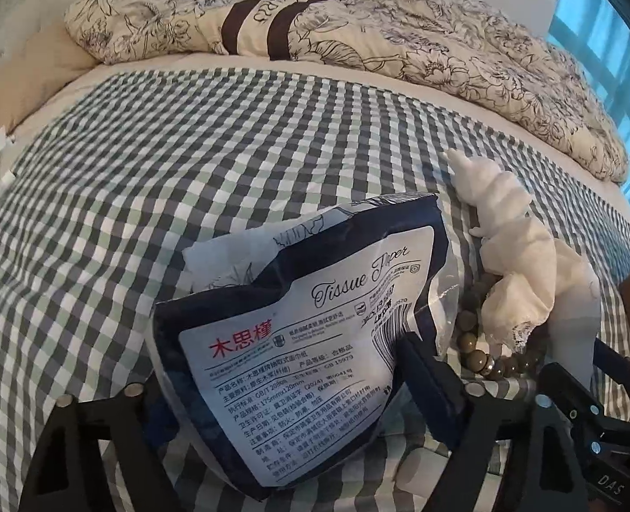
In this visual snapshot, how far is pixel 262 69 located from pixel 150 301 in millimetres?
307

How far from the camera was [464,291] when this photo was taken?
0.459 ft

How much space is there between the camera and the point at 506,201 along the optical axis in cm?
14.1

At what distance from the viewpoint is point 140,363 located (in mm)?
101

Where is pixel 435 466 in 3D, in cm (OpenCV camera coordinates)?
(5.5, 9.3, 8.5)

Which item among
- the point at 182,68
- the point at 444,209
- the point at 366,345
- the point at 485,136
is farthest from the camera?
the point at 182,68

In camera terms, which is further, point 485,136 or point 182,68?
point 182,68

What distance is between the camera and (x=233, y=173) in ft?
0.56

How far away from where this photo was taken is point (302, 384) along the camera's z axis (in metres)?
0.07

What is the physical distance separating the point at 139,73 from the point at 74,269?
328mm

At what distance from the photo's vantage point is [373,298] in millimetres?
84

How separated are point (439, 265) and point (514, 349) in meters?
0.06

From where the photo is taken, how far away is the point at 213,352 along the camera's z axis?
62mm

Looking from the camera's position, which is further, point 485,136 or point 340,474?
point 485,136

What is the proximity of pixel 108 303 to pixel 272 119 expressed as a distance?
19.6 centimetres

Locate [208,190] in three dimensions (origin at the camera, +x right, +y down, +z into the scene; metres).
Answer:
(-0.068, -0.043, 0.160)

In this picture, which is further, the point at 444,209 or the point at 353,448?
the point at 444,209

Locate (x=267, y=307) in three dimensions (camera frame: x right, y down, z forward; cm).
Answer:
(-1.2, 1.3, 6.9)

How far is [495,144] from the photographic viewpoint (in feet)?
0.85

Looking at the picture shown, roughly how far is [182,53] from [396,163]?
50.0 centimetres

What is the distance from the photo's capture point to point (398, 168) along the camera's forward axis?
0.19 meters

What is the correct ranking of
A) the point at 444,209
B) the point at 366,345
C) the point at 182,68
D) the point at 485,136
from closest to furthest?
1. the point at 366,345
2. the point at 444,209
3. the point at 485,136
4. the point at 182,68

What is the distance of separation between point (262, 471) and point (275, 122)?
0.788 ft
